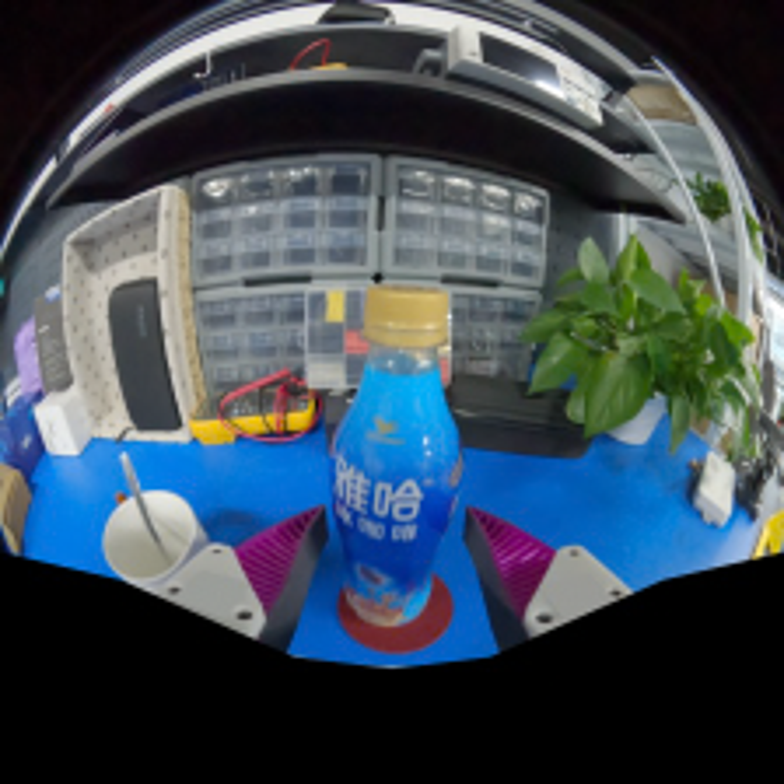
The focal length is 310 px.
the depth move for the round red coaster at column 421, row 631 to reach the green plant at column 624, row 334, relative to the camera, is farther
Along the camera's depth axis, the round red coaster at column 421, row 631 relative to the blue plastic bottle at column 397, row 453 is farther.
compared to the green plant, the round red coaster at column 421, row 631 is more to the left in this shot.
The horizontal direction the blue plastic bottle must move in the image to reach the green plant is right.
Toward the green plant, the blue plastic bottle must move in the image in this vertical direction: up.
